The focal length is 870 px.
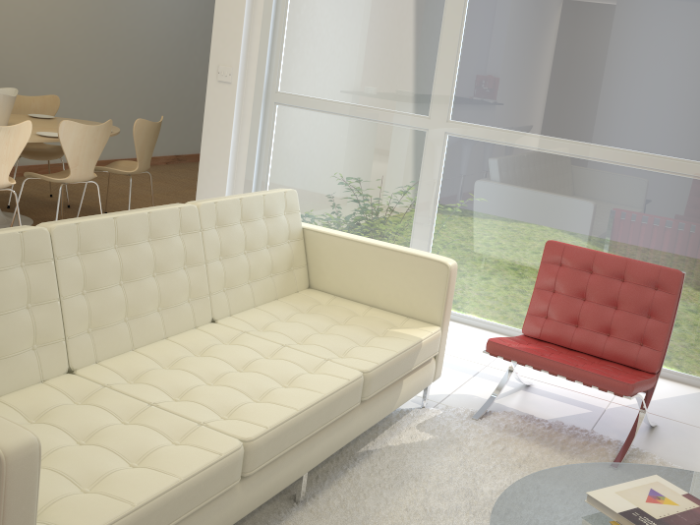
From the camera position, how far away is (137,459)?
2510mm

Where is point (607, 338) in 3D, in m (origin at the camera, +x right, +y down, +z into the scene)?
(1.25, 0.37, 4.22)

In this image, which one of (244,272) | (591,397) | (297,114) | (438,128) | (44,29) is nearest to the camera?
(244,272)

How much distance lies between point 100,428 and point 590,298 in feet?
8.40

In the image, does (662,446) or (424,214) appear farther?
(424,214)

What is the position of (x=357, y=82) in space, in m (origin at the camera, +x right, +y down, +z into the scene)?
(0.05, -1.20, 5.73)

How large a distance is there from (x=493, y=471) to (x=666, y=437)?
110 cm

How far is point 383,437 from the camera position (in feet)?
12.5

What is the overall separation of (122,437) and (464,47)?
359cm

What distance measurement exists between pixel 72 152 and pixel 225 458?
4.09 meters

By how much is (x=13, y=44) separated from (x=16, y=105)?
1.02 m

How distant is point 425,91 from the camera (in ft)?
18.1

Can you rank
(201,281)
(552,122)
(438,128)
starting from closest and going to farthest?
(201,281) → (552,122) → (438,128)

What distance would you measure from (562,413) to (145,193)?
5344mm

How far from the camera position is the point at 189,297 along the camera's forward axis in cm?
355

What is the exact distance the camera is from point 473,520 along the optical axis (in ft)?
10.6

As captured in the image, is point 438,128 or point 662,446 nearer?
point 662,446

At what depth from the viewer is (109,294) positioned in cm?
315

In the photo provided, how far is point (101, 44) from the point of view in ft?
29.7

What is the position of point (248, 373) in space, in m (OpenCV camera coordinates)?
(-0.37, 0.40, 3.20)

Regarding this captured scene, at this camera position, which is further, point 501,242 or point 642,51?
point 501,242

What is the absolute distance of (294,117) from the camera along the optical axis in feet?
19.7

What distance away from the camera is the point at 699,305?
4.93 m
